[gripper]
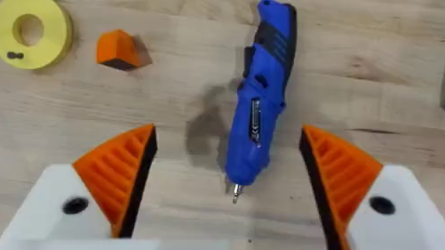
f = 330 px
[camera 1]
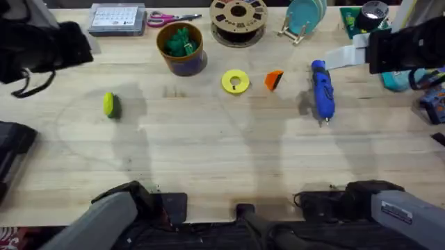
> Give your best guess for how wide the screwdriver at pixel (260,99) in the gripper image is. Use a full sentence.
Edge to edge, the screwdriver at pixel (260,99) in the gripper image spans 5.4 cm.
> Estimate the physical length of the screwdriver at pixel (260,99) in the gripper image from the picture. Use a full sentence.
The longest side of the screwdriver at pixel (260,99) in the gripper image is approximately 20.1 cm.
